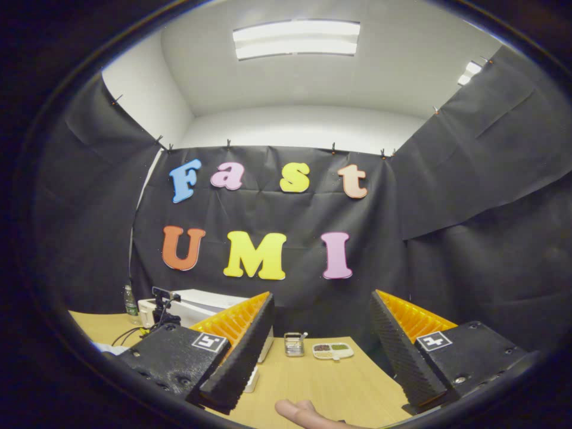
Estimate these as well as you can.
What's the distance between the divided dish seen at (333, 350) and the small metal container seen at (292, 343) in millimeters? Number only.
186

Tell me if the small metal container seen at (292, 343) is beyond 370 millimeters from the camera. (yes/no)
Yes.

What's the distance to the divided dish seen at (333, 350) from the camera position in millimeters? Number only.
587

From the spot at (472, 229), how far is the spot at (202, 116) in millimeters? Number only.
3294

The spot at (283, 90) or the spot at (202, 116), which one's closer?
spot at (283, 90)

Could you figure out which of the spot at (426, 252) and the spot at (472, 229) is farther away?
spot at (426, 252)

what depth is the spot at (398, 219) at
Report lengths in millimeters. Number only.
1057

